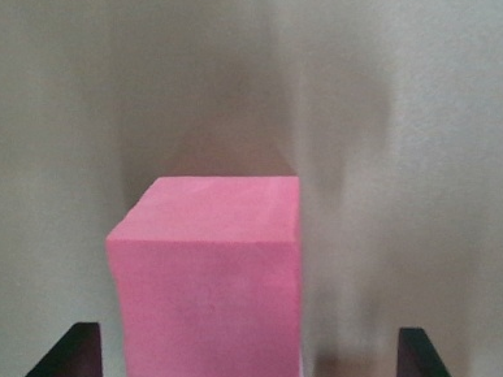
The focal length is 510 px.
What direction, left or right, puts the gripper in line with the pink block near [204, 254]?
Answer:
Left.
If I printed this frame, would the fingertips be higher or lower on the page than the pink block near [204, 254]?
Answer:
Lower.
